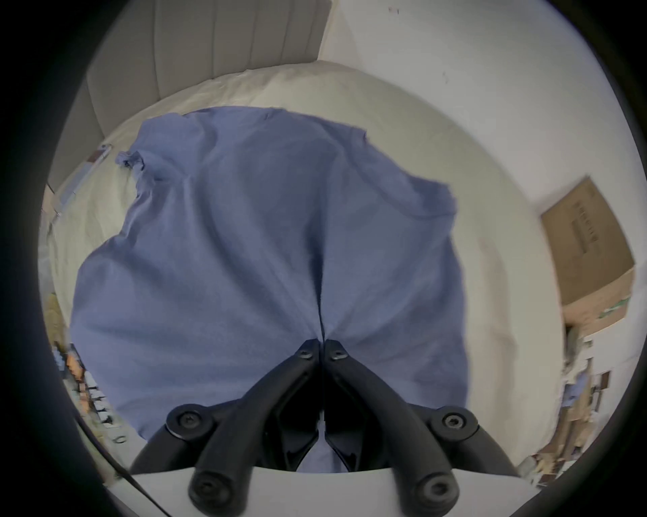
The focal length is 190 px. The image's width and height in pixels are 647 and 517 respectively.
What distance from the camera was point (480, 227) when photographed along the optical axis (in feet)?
0.867

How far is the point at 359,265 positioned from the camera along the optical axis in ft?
0.531

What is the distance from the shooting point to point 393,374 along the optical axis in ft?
0.440

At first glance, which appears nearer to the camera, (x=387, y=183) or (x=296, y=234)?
(x=296, y=234)

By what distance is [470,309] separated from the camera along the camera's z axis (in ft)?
0.608

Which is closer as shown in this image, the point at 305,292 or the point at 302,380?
the point at 302,380

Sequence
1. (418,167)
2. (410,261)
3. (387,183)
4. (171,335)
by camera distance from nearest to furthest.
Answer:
(171,335) → (410,261) → (387,183) → (418,167)

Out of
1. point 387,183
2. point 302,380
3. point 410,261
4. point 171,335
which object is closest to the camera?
point 302,380

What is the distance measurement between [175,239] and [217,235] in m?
0.042

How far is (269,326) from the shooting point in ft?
0.427

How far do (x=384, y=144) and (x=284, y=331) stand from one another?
11.98 inches

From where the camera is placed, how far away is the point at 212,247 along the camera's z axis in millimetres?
140

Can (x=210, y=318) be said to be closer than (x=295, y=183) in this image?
Yes

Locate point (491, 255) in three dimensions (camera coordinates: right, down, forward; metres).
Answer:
(0.288, -0.006, 0.246)

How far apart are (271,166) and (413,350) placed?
227 millimetres

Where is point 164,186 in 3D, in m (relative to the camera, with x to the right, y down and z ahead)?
(-0.173, -0.079, 0.151)

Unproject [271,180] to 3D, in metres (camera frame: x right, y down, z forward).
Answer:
(-0.053, -0.078, 0.177)

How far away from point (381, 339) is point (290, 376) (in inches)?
3.83

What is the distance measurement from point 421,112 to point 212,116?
25.45 inches

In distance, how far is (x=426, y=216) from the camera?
0.692 ft

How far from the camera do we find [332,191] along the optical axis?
0.611ft

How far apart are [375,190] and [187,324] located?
0.743 ft

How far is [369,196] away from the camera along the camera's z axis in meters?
0.199
